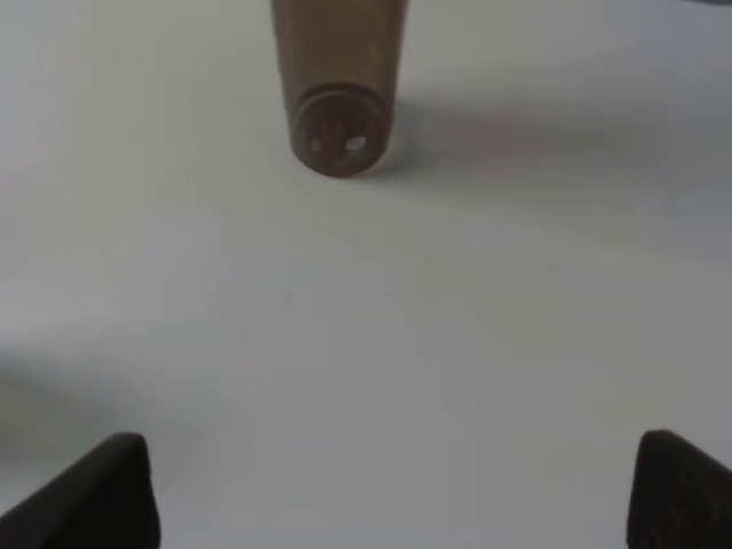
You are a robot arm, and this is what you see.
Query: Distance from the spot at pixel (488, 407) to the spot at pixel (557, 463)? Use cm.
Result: Approx. 4.6 centimeters.
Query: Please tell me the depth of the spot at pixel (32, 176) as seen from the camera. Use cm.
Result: Approx. 45.2 centimeters.
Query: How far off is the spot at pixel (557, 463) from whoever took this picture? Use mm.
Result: Approx. 377 millimeters.
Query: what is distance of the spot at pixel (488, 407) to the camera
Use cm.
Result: Approx. 39.0 centimeters.
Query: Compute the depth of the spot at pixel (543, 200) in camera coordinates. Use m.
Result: Approx. 0.465 meters.
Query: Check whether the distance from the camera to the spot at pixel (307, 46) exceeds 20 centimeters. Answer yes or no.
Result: Yes.
